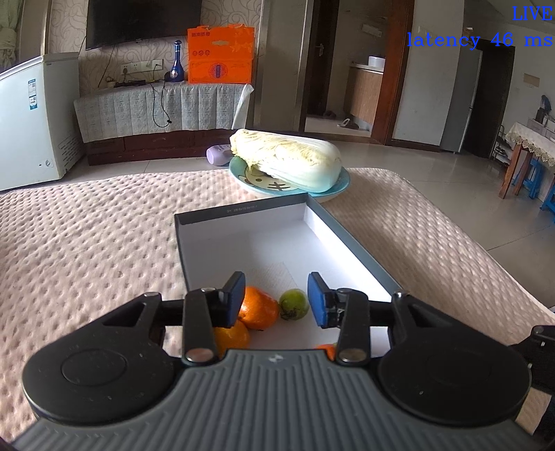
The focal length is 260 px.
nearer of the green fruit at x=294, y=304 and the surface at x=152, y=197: green fruit at x=294, y=304
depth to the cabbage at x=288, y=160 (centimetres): 39.2
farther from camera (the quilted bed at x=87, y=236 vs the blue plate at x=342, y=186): blue plate
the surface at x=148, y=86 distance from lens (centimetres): 136.6
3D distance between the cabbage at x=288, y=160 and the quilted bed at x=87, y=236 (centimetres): 31.9
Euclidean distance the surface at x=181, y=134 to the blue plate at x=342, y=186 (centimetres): 144.4
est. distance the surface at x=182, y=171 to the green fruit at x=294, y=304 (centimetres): 148.4
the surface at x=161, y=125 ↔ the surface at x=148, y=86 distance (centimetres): 28.7
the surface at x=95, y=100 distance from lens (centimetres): 125.0
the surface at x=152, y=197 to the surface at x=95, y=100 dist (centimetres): 150.5
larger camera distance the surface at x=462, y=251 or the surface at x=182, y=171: surface at x=182, y=171
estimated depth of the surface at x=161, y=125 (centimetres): 148.7
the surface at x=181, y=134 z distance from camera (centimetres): 155.2
